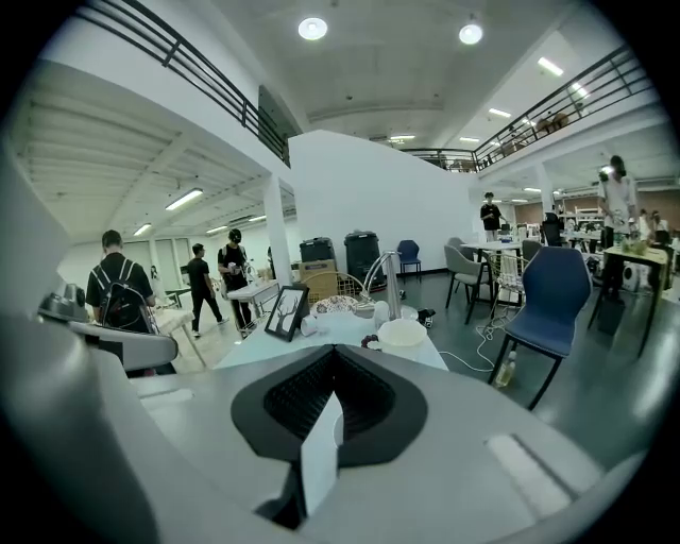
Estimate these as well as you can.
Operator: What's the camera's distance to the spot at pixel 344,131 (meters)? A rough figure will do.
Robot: 4.1
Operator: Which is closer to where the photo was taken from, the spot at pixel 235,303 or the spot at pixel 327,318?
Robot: spot at pixel 327,318
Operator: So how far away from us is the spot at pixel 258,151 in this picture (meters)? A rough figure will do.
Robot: 2.1
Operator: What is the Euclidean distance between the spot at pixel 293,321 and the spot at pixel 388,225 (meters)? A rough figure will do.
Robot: 3.0
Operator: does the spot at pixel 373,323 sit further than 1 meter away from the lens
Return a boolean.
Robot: False
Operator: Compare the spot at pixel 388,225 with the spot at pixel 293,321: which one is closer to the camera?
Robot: spot at pixel 293,321
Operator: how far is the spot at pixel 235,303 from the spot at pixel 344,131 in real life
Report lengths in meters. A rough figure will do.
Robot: 5.5
